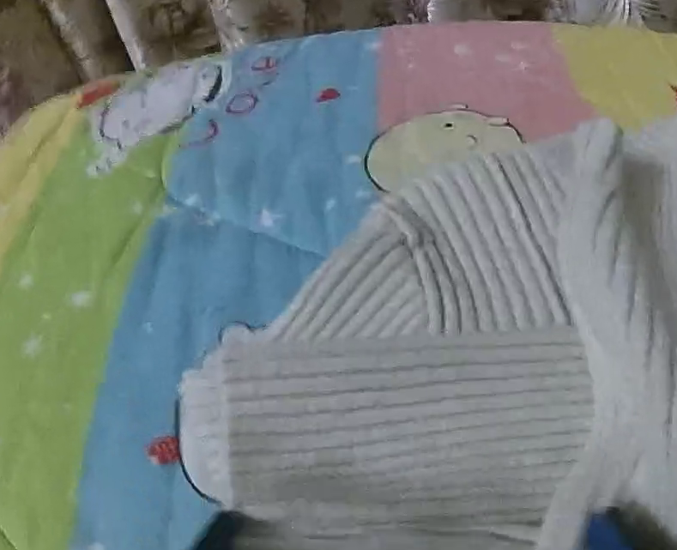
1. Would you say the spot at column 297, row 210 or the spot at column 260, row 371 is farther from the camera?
spot at column 297, row 210
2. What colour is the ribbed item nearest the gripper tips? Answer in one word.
White
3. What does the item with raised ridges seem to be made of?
Soft ribbed knit fabric
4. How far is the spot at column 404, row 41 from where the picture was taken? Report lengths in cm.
32.8
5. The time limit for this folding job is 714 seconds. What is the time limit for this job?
714 seconds
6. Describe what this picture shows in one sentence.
A white ribbed garment lies partly folded on a colourful quilt with cartoon animals, with dark gripper tips at the bottom edge.
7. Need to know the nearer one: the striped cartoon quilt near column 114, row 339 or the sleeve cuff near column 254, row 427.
sleeve cuff
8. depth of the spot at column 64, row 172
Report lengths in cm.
31.0
